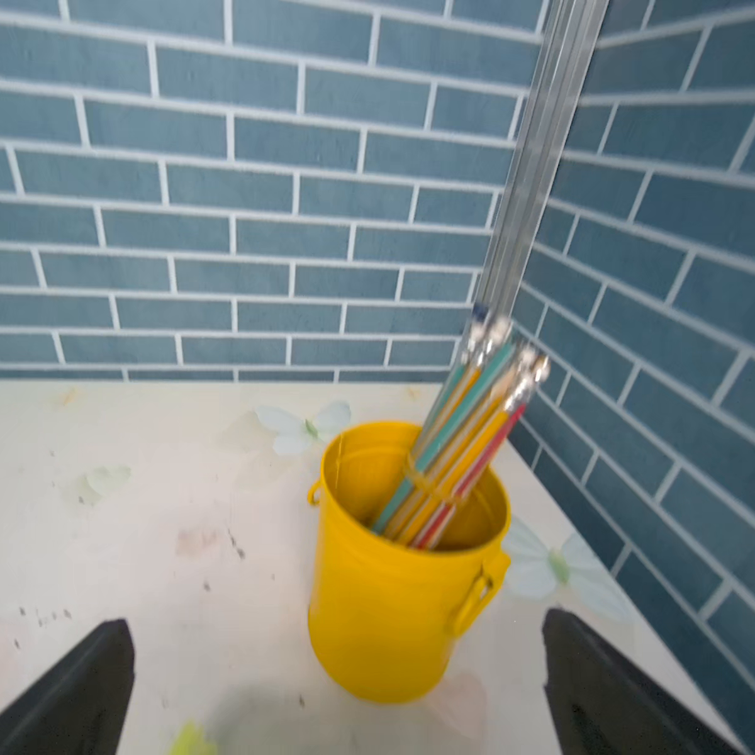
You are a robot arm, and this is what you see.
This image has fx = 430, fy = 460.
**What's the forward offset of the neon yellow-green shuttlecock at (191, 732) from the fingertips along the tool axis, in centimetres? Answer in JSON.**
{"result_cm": 5.5}

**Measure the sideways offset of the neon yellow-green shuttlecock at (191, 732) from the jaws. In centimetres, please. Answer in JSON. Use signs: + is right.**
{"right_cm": -6.7}

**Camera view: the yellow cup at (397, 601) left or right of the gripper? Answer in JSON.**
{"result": "right"}

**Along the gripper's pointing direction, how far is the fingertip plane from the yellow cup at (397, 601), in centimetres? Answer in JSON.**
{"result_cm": 7.1}

